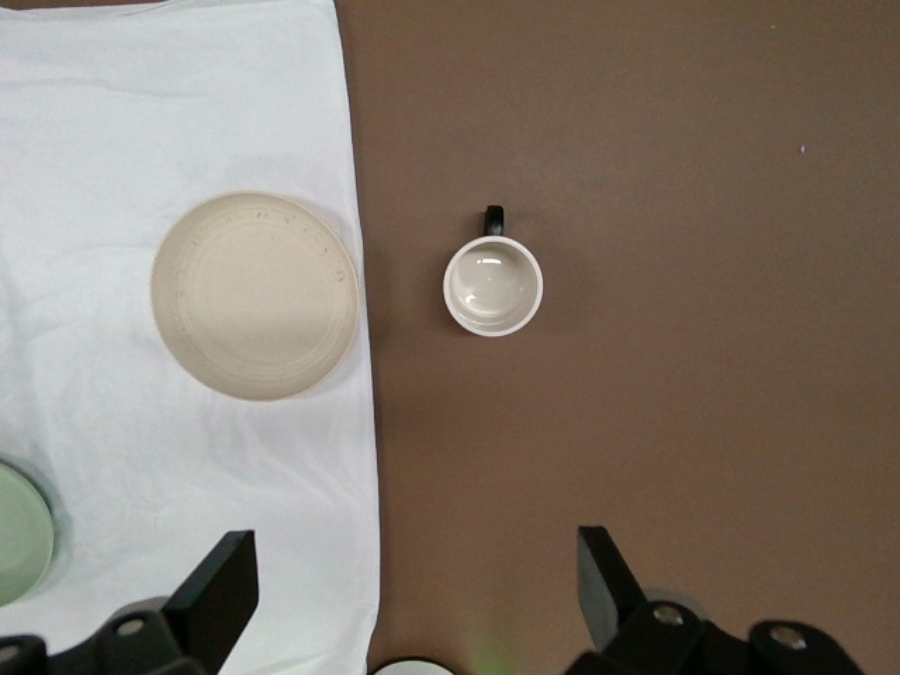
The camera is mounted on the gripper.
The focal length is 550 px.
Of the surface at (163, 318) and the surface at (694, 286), the surface at (694, 286) is lower.
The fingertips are forty-six centimetres off the tabletop.
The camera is sixty-one centimetres above the tabletop.
